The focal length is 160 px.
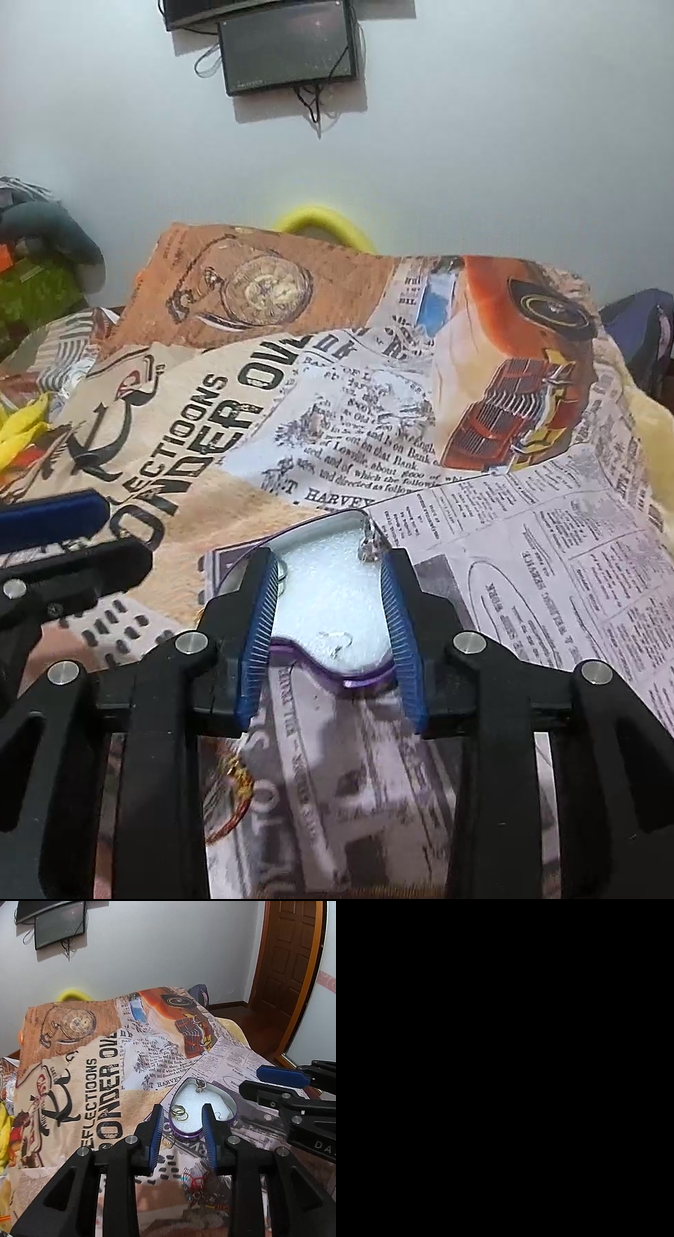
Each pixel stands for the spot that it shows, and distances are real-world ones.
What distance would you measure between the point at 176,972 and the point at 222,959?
58.0 centimetres

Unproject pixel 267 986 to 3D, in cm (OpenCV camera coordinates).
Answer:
(117.1, -100.7, 151.7)

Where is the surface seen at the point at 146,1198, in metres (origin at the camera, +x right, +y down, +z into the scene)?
(-0.028, 0.148, 0.144)

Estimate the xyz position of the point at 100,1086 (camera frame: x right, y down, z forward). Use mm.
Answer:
(-123, 33, 281)

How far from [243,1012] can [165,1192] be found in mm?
2175

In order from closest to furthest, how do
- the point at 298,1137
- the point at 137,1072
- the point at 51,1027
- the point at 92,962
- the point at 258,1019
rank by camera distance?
the point at 298,1137 < the point at 137,1072 < the point at 51,1027 < the point at 92,962 < the point at 258,1019

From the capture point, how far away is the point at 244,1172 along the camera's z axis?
5.1cm

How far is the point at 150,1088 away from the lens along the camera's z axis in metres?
0.288

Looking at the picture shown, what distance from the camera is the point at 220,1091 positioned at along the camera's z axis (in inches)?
9.76

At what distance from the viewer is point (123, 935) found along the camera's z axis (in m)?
0.910

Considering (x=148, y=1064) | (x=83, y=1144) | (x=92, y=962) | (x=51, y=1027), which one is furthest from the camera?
(x=92, y=962)

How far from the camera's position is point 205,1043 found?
41.3 cm

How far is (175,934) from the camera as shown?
106.1 cm

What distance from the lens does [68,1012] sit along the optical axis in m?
0.478

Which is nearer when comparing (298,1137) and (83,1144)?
(298,1137)

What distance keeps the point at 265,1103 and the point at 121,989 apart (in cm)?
140.7

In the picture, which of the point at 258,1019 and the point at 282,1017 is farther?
the point at 258,1019

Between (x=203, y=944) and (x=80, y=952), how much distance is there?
111.3cm

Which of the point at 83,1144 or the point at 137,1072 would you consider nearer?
the point at 83,1144

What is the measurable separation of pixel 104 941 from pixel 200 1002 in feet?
3.260

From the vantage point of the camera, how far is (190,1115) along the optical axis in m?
0.230

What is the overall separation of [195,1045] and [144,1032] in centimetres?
16.0

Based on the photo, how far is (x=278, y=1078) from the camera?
0.134m
